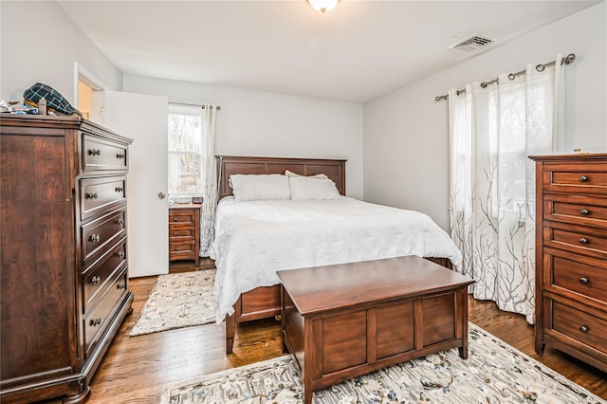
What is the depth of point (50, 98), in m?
1.54
